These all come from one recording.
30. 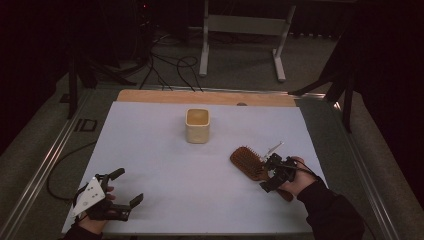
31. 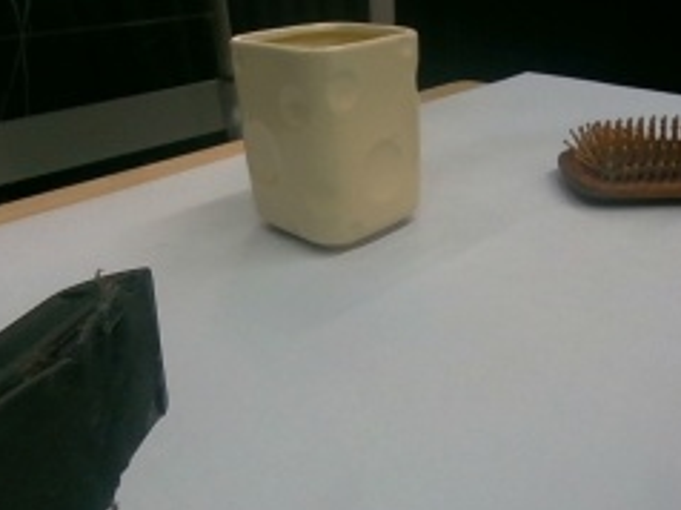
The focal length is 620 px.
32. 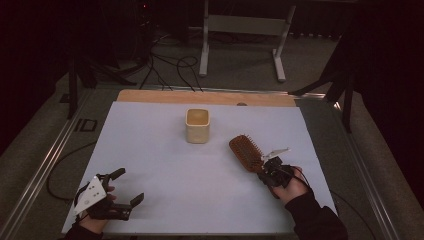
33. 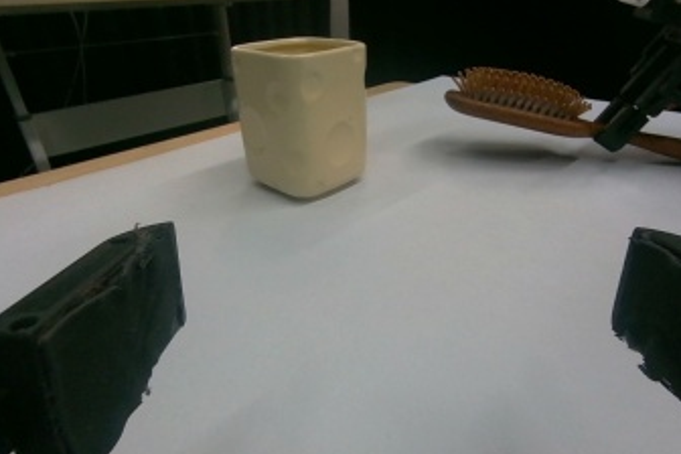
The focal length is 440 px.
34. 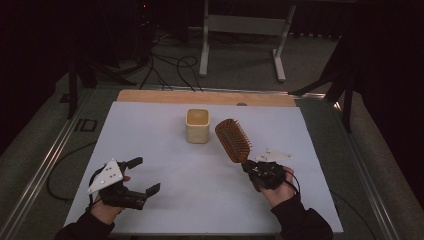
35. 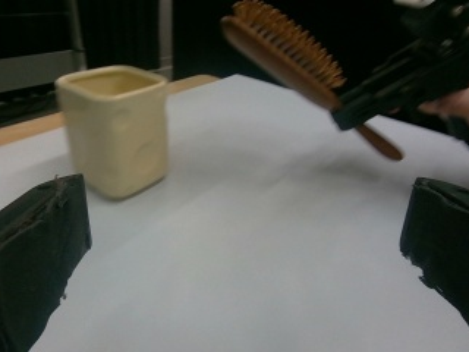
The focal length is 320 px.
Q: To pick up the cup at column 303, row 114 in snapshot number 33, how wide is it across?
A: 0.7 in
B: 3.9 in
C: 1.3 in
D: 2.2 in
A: B
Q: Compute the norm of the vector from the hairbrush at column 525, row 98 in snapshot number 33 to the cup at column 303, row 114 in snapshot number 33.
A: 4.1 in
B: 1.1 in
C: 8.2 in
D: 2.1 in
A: C
